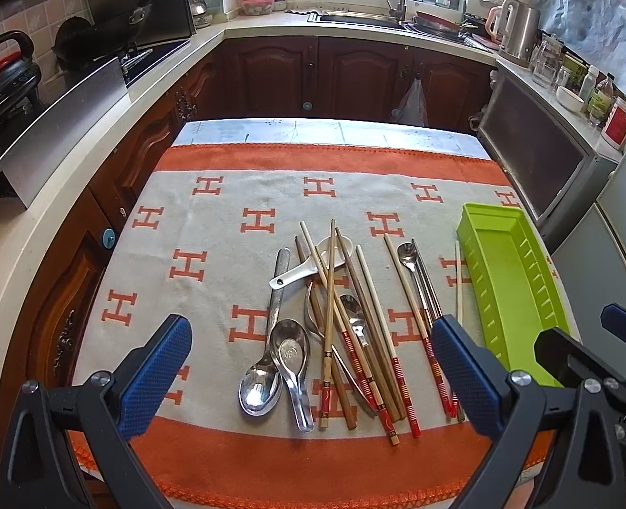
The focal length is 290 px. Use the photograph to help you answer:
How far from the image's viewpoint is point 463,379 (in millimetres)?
84

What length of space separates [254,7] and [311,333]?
1367 mm

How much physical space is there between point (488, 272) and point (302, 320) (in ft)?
0.729

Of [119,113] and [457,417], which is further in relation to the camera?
[119,113]

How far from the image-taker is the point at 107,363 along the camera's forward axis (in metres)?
0.261

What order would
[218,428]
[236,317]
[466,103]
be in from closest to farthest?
[218,428]
[236,317]
[466,103]

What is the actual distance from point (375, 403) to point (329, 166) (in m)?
0.361

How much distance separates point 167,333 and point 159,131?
651 millimetres

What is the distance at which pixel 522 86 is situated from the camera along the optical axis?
68.5 centimetres

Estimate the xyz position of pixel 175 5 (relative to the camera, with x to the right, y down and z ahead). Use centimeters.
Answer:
(-46.0, -80.2, 61.7)

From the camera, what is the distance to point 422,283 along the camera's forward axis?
343mm

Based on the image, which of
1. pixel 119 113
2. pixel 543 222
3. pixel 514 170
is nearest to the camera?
pixel 119 113

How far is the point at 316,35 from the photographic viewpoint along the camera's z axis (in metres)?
0.828

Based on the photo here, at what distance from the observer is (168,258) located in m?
0.350

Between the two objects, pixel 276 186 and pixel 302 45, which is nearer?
pixel 276 186

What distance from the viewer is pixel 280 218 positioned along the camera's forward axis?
15.62 inches

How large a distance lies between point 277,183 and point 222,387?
301mm

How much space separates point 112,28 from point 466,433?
1.025m

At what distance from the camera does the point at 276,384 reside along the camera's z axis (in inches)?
10.16

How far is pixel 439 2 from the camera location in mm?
1041

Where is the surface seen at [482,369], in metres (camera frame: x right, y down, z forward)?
(0.053, 0.037, 0.076)

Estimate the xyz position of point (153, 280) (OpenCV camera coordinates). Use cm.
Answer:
(-20.0, 3.6, 33.0)

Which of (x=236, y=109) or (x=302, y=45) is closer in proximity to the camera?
(x=302, y=45)
